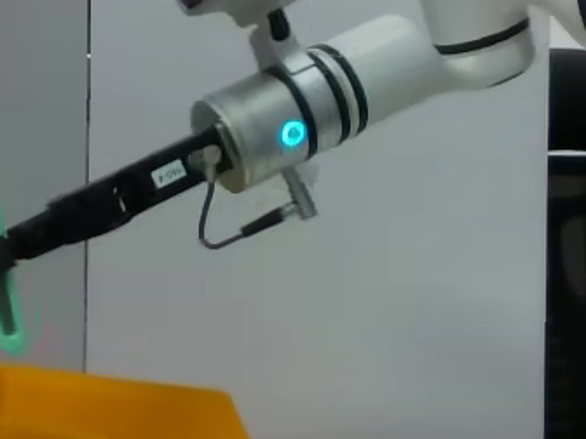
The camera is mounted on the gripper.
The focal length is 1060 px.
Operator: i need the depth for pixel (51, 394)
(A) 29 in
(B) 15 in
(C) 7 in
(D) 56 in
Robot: A
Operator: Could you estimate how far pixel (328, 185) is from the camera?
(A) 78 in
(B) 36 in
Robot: B
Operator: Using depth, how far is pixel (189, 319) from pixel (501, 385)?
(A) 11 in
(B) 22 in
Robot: A
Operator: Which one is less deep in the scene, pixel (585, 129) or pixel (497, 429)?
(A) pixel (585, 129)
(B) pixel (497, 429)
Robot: B
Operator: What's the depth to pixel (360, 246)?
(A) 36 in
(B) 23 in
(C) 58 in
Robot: A
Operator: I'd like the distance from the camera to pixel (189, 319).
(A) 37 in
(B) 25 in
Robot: A
